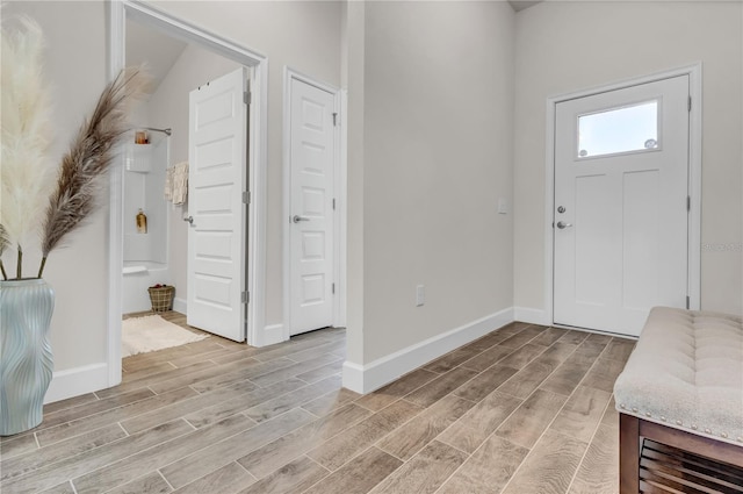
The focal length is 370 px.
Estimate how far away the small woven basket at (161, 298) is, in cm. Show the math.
Edges: (161, 284), (161, 312)
Actual size ≈ 29.1 cm
Apparent size = 312 - 284 = 28 px
Distance from the camera = focal length · actual size / apparent size = 370 · 29.1 / 28 = 384.5 cm
